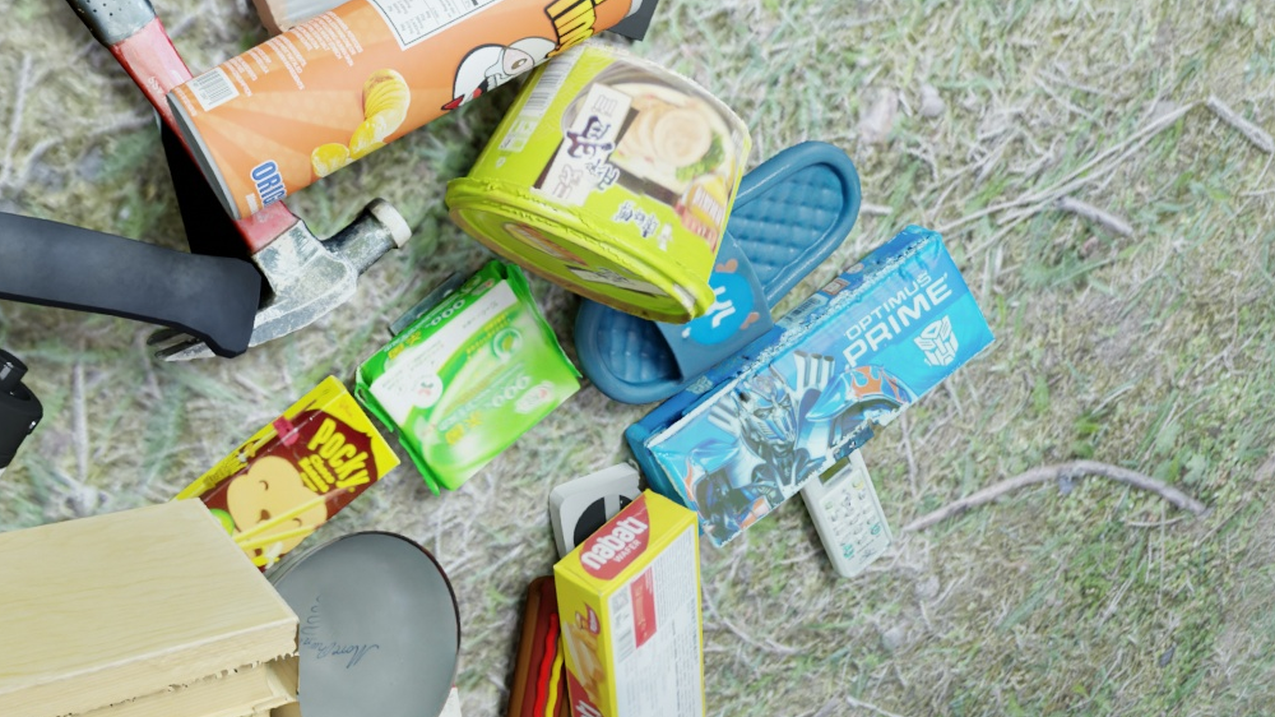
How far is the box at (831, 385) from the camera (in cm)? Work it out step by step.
Opposite edges: (659, 492), (961, 274)
True span ≈ 23.9 cm
Span in pixels = √((961 − 659)² + (492 − 274)²) = 372 px
Focal length ≈ 1170 px
Depth = focal length × true span / span in pixels = 1170 × 23.9 / 372 = 75.2 cm
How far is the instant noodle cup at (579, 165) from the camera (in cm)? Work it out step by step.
Opposite edges: (452, 180), (708, 307)
True span ≈ 14.5 cm
Span in pixels = √((708 − 452)² + (307 − 180)²) = 286 px
Depth = focal length × true span / span in pixels = 1170 × 14.5 / 286 = 59.3 cm
